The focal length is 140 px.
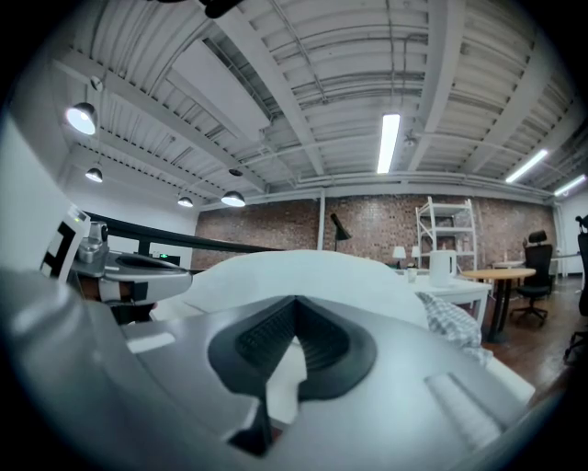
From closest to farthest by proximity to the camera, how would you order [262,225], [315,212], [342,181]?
[342,181]
[315,212]
[262,225]

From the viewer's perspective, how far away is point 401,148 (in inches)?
80.65

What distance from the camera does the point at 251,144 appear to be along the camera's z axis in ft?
8.260

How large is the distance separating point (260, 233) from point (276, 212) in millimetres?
753

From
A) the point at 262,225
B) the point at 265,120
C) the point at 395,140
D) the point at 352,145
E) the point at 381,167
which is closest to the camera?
the point at 395,140

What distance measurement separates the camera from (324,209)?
10.875ft

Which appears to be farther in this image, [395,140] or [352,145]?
[352,145]

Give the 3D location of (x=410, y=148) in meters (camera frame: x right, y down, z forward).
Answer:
(2.115, -1.486, 1.909)

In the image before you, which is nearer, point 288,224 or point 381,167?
point 381,167

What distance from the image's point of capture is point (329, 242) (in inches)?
122.43

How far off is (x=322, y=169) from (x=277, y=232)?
1961 millimetres

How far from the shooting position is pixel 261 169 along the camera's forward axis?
11.279ft

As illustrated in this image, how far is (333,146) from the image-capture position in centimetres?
241.3

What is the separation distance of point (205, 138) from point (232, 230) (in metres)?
2.995

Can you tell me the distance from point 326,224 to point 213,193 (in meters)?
4.037

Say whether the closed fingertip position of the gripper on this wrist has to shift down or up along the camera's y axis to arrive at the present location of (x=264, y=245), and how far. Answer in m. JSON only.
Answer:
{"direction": "down", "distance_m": 0.400}

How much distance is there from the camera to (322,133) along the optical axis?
2137 mm

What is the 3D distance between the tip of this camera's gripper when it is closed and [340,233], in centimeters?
101.9

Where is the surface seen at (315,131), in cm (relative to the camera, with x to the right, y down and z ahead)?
(34.6, -169.0, 209.5)

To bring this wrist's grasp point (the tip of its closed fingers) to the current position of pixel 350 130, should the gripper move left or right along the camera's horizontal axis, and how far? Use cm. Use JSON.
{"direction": "right", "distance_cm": 93.0}

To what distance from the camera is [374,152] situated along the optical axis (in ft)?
7.686

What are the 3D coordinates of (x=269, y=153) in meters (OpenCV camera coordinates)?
(-0.549, -1.612, 2.710)

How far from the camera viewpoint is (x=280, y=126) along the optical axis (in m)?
2.033

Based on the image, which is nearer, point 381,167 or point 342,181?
point 381,167

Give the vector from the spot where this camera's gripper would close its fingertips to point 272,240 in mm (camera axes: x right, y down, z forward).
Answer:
(-628, 260, 3657)

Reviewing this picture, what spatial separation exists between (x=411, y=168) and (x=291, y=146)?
2.383 m

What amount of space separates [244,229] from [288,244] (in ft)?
5.419
